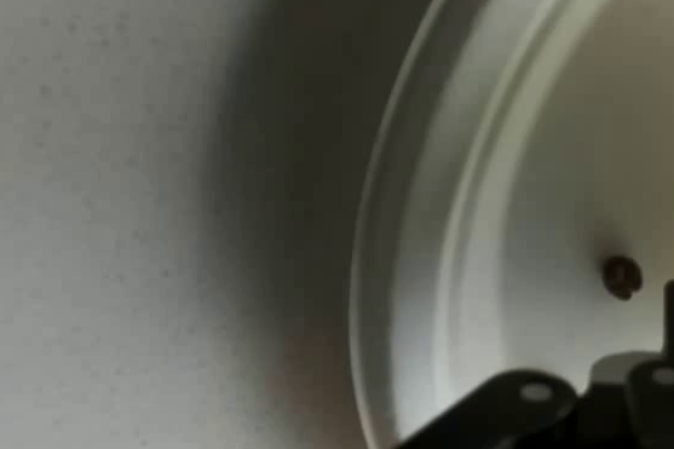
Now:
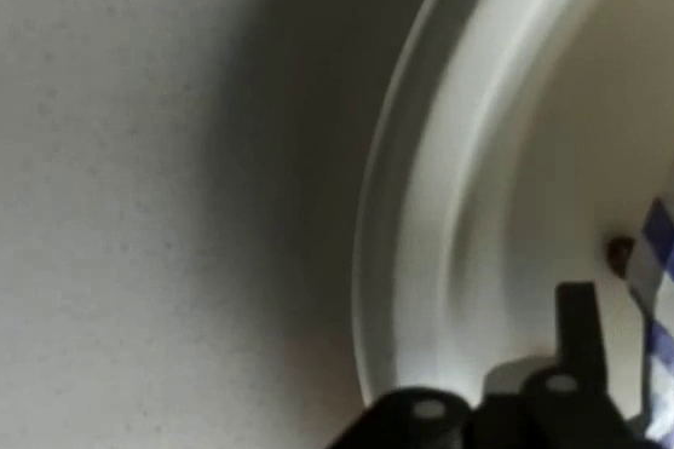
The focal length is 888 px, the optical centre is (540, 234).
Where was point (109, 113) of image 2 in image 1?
[106, 142]
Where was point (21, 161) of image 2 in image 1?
[17, 192]
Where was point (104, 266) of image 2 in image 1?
[101, 296]
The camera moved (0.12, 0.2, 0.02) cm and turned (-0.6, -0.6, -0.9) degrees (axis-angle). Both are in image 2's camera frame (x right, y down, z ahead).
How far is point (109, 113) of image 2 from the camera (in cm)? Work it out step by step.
In image 1: (106, 142)
Lens distortion: small
Without the rotation = (106, 142) rotated by (0.6, 0.6, 0.9) degrees = (119, 126)
Disparity in y = 126 − 113 = 13 px
Pixels from centre = 126 − 234 = -108 px
Depth = (focal length × move down − pixels from centre × move ahead) ÷ disparity = (888 × 0.2 − (-108) × 0.02) ÷ 13 = (177.6 − (-2.16)) ÷ 13 = 179.76 ÷ 13 = 13.8 cm
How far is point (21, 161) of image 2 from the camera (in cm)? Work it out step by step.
In image 1: (17, 192)
Lens distortion: small
Without the rotation = (17, 192) rotated by (0.6, 0.6, 0.9) degrees = (30, 175)
Disparity in y = 175 − 161 = 14 px
Pixels from centre = 175 − 234 = -59 px
Depth = (focal length × move down − pixels from centre × move ahead) ÷ disparity = (888 × 0.2 − (-59) × 0.02) ÷ 14 = (177.6 − (-1.18)) ÷ 14 = 178.78 ÷ 14 = 12.8 cm
